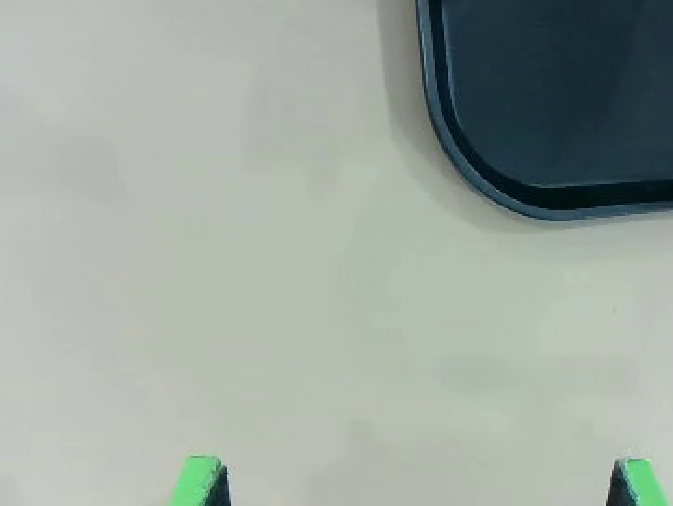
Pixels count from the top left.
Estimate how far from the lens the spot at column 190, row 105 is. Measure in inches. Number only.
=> 10.6
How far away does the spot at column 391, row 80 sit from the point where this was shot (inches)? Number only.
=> 11.0
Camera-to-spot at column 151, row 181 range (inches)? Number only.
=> 10.6
